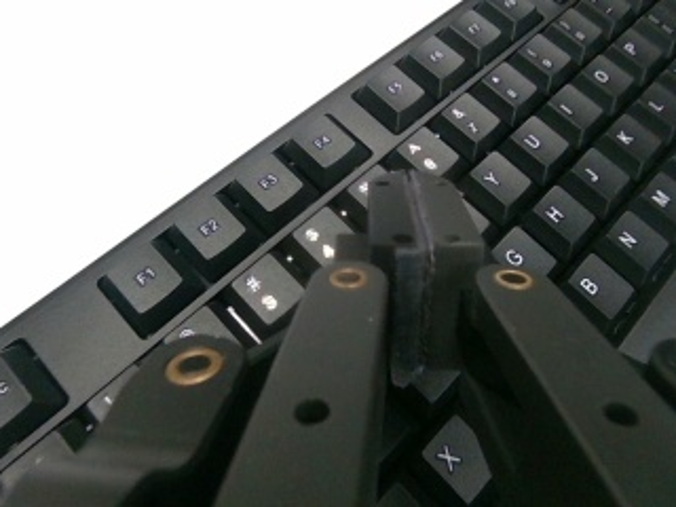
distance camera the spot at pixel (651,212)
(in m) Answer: 0.121
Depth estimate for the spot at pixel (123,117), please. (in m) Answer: 0.155
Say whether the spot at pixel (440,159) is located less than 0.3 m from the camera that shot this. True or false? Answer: True.
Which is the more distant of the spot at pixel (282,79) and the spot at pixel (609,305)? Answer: spot at pixel (282,79)
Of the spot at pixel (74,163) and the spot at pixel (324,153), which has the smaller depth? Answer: spot at pixel (324,153)
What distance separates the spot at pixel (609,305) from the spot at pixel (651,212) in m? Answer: 0.033
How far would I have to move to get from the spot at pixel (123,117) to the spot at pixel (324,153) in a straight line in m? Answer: 0.075
